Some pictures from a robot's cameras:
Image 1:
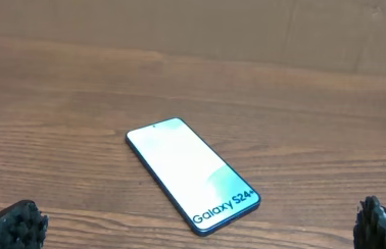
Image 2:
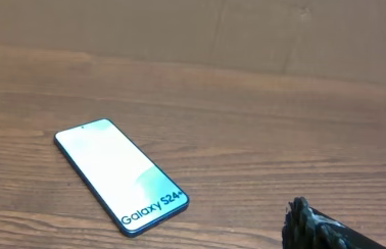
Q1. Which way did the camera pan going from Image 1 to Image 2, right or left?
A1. right

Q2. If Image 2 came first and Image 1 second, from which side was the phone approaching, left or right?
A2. left

